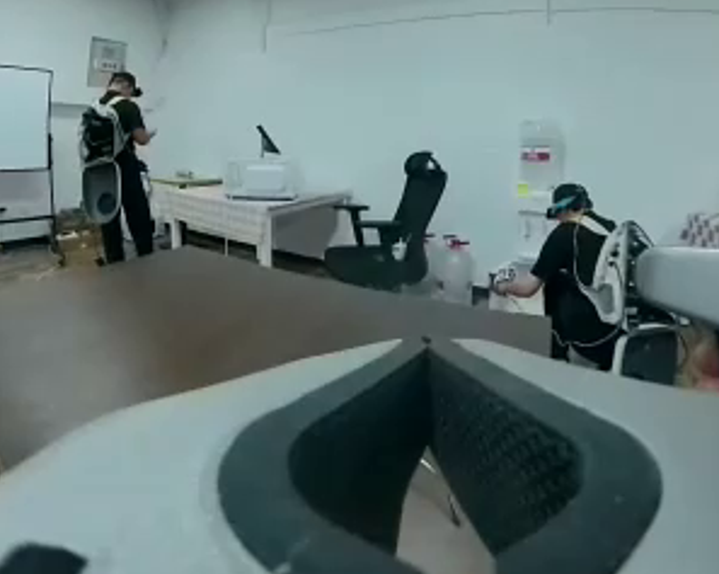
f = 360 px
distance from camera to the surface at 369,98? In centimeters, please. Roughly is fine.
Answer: about 249 centimeters
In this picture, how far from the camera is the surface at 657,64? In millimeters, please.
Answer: about 1519 millimeters
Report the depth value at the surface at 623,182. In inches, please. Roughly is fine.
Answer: about 74 inches
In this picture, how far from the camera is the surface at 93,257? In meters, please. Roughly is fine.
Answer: about 3.38 meters
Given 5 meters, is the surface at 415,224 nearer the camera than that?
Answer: yes
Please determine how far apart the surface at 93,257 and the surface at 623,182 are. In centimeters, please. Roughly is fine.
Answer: about 455 centimeters
